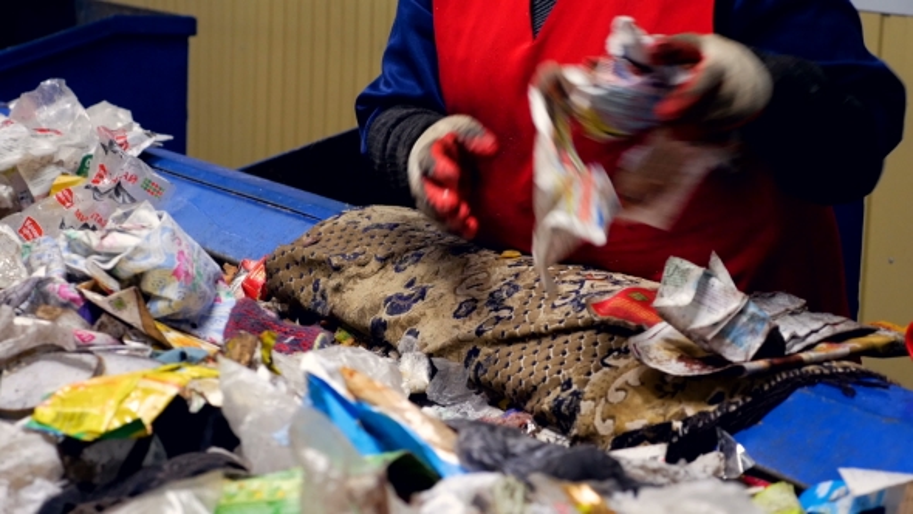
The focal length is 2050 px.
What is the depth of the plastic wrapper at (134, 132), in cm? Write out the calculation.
Edge pixels: (92, 105), (158, 144)
Actual size ≈ 13.0 cm
Size in the image = √((158 - 92)² + (144 - 105)²) = 77 px
Depth = focal length × actual size / size in the image = 2050 × 13.0 / 77 = 346.1 cm
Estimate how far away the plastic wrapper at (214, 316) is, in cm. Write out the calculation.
Edge pixels: (178, 328), (227, 283)
Actual size ≈ 8.7 cm
Size in the image = √((227 - 178)² + (328 - 283)²) = 67 px
Depth = focal length × actual size / size in the image = 2050 × 8.7 / 67 = 266.2 cm
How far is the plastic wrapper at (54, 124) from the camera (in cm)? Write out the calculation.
Edge pixels: (10, 103), (77, 167)
Actual size ≈ 15.1 cm
Size in the image = √((77 - 10)² + (167 - 103)²) = 93 px
Depth = focal length × actual size / size in the image = 2050 × 15.1 / 93 = 332.8 cm
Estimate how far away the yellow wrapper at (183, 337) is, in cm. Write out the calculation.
Edge pixels: (154, 322), (219, 349)
Actual size ≈ 8.8 cm
Size in the image = √((219 - 154)² + (349 - 322)²) = 70 px
Depth = focal length × actual size / size in the image = 2050 × 8.8 / 70 = 257.7 cm
